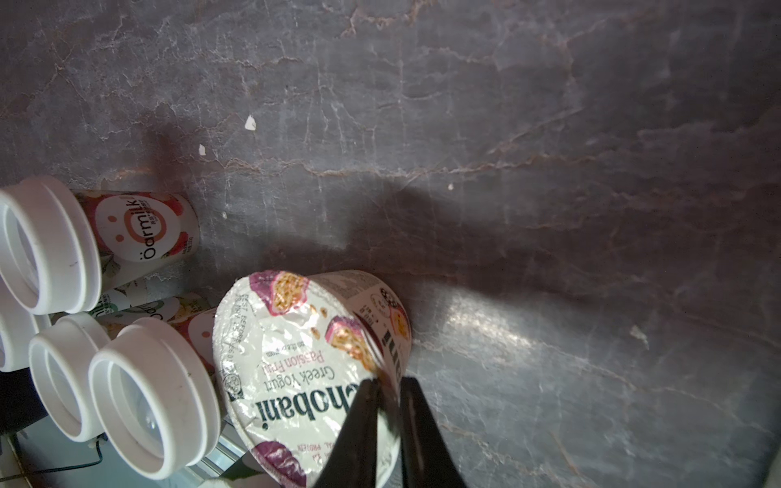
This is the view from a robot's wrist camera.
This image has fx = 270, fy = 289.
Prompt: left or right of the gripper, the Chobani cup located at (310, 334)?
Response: Left

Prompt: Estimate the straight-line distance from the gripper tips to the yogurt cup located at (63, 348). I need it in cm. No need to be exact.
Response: 18 centimeters

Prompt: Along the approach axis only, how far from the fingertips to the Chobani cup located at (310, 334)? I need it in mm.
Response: 15 millimeters

